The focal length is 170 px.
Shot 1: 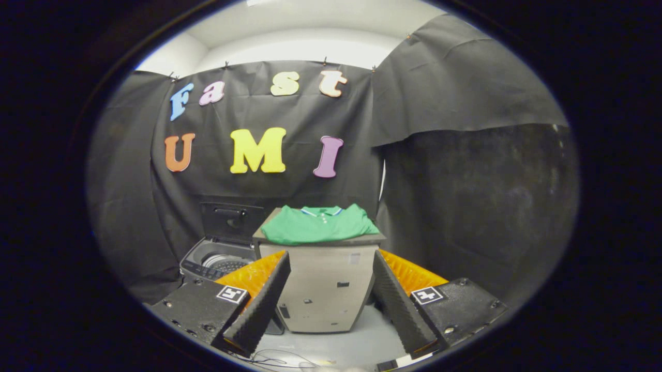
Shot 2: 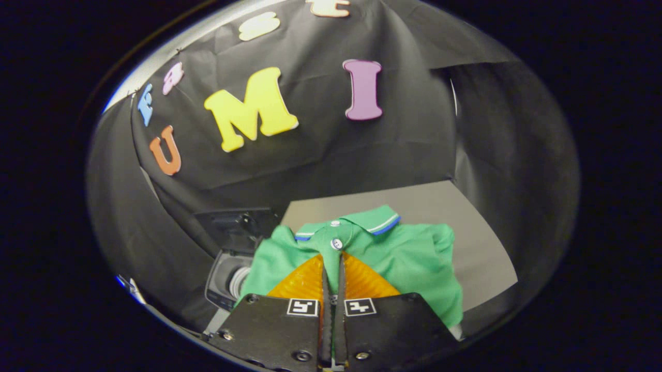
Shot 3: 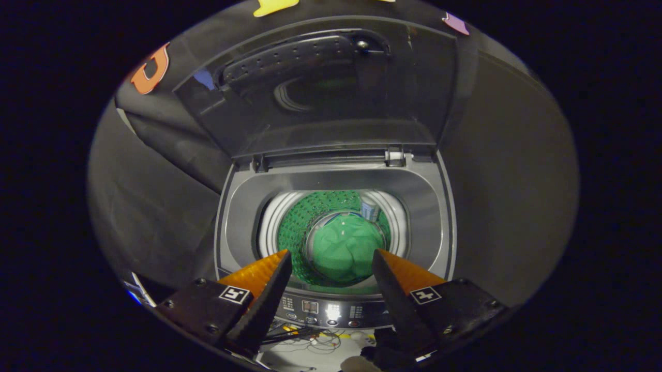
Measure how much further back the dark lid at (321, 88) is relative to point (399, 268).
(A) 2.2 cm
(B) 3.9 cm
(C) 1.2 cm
B
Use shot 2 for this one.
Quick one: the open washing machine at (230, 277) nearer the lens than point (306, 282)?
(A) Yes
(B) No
B
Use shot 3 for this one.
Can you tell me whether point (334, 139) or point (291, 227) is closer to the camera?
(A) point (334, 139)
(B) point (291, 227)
A
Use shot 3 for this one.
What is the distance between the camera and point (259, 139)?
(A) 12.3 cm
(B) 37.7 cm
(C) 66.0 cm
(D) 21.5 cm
D
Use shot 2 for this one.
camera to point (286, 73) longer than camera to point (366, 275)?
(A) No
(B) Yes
B
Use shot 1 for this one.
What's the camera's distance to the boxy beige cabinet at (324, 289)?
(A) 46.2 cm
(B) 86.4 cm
A
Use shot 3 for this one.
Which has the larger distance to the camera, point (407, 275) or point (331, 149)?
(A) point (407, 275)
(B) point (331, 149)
B
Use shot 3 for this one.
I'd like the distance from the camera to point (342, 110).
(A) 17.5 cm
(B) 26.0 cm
A
